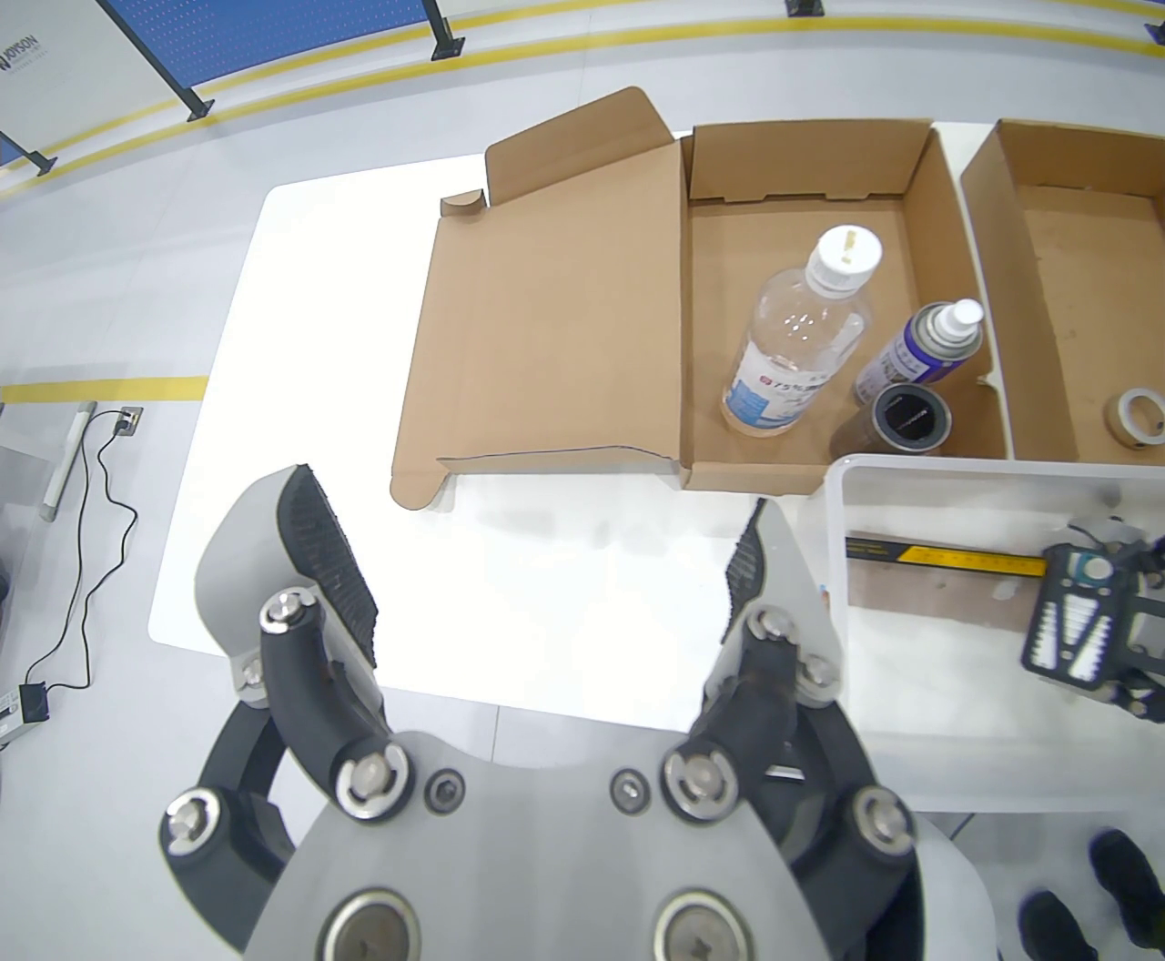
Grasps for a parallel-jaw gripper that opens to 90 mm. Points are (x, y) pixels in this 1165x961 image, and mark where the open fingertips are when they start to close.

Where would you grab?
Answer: [[781, 259], [882, 301]]

